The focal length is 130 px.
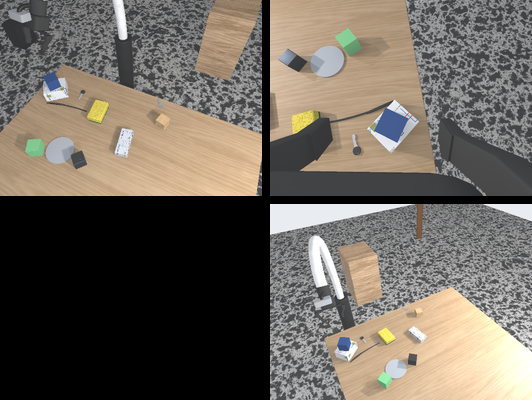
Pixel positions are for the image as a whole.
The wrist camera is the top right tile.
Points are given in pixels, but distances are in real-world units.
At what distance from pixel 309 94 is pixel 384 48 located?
0.248 meters

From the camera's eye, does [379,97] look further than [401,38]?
No

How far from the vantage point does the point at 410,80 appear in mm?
355

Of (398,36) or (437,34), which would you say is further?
(437,34)

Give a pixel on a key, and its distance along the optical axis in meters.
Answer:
(356, 147), 0.315 meters

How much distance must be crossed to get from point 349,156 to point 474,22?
5.883ft

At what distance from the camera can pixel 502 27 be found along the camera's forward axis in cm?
145.7

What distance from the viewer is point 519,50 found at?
1391 millimetres

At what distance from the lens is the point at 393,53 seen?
0.375 m

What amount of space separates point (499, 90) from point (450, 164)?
84.4 centimetres

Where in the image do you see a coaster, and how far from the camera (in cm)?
[327, 61], 37.0 cm

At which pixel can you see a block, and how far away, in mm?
(391,125), 237 mm

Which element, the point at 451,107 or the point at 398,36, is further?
the point at 451,107

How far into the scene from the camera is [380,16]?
406 mm

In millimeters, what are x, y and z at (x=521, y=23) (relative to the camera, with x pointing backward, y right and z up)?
(-1463, 1300, 811)

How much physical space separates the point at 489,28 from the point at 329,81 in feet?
5.753

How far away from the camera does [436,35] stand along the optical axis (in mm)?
1456

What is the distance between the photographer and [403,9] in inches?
16.11

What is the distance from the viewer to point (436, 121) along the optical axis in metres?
1.245

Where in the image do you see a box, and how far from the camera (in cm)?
(406,130), 27.9 cm

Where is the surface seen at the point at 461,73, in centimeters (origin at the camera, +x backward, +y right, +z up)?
(-134.8, 61.5, 24.9)
